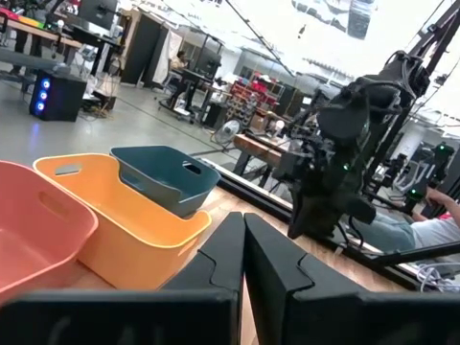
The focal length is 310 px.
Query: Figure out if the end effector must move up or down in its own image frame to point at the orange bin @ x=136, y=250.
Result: down
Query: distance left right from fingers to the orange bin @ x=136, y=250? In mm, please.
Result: 91 to the left
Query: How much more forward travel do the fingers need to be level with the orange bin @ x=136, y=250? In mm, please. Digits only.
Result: 164
